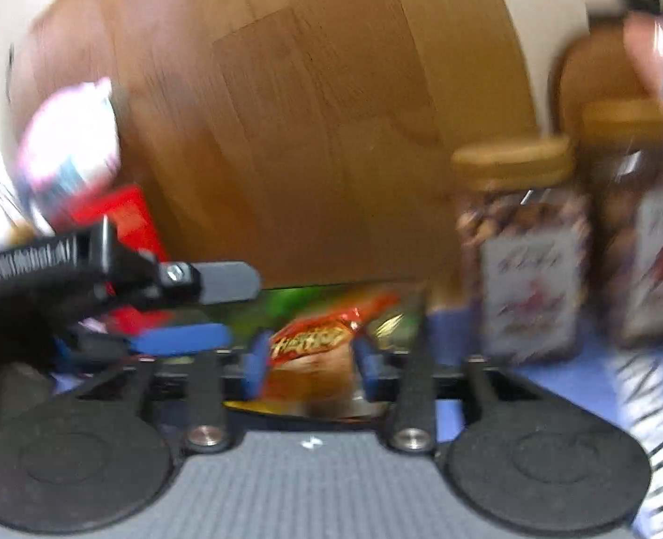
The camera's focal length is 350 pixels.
### Camera distance of point column 353, row 64?
1: 254 mm 2: 150 mm
1

### depth from camera for point column 354, row 131
1: 610 mm 2: 64 mm 3: 287 mm 4: 135 mm
3

### Which is the more distant of point column 171, row 234 and point column 546, row 172?
1: point column 171, row 234 2: point column 546, row 172
1

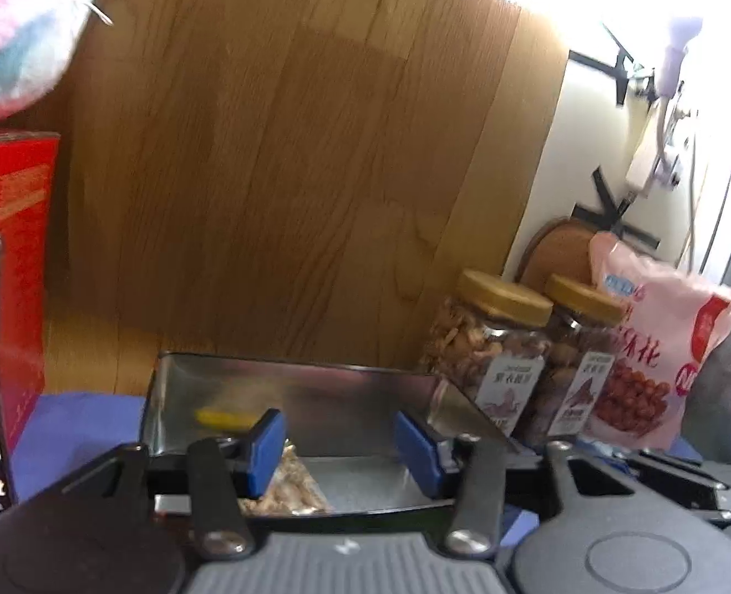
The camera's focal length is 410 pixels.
### Camera distance of point column 583, row 285?
1: 384 mm 2: 829 mm
1

### depth from camera for point column 202, row 201
1: 489 mm 2: 282 mm
2

### Which is the more distant of point column 373, row 46 and point column 217, row 473?
1: point column 217, row 473 2: point column 373, row 46
2

